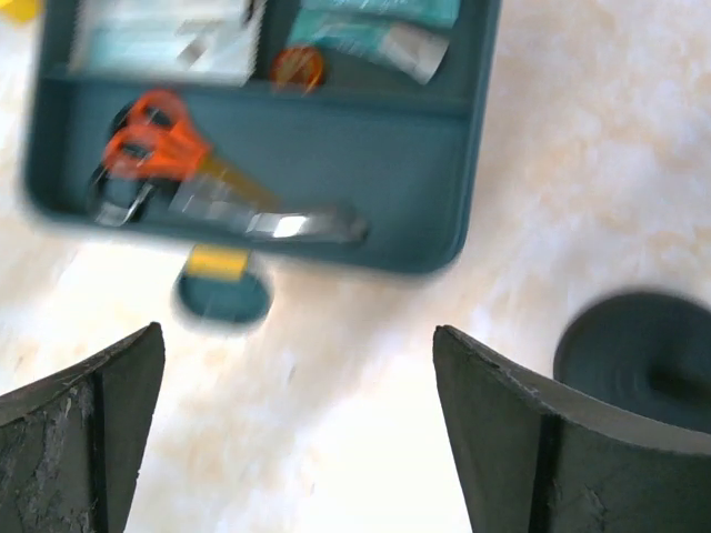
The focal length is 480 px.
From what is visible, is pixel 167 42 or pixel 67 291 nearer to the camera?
pixel 167 42

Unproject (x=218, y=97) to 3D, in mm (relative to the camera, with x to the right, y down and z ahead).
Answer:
(-68, -84, 233)

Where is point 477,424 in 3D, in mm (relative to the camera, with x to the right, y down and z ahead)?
(28, 37, 114)

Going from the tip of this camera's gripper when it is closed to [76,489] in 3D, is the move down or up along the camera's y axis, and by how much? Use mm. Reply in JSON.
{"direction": "down", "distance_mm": 21}

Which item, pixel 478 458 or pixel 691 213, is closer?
pixel 478 458

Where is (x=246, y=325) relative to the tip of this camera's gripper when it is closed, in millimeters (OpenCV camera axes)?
(-35, 7, 82)

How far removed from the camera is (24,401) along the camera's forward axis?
8.1cm

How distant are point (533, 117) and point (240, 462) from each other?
0.317 metres

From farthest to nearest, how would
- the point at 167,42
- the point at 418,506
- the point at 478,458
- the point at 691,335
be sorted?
the point at 418,506 > the point at 691,335 > the point at 167,42 > the point at 478,458

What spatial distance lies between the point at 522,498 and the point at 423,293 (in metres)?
0.247

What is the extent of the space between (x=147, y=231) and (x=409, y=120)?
138 millimetres

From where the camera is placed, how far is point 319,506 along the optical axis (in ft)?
1.117

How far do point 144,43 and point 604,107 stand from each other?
28.6 centimetres

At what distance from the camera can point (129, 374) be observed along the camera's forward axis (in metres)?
0.114

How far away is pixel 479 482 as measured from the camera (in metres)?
0.113

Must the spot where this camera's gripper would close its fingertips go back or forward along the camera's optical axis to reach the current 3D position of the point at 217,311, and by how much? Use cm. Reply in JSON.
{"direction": "forward", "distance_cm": 8.1}

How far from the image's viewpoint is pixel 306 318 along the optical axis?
342mm

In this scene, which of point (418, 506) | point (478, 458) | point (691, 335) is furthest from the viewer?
point (418, 506)

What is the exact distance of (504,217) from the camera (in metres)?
0.334

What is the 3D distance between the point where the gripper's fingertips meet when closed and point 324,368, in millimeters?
200

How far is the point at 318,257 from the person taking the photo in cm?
22.7

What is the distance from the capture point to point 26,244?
357 mm

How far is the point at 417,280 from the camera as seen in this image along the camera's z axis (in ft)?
1.107

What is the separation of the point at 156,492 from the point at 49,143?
10.33 inches

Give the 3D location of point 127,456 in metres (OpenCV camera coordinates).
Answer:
(-0.056, 0.047, 0.112)

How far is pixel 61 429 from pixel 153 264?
0.288 metres

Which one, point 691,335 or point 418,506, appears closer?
point 691,335
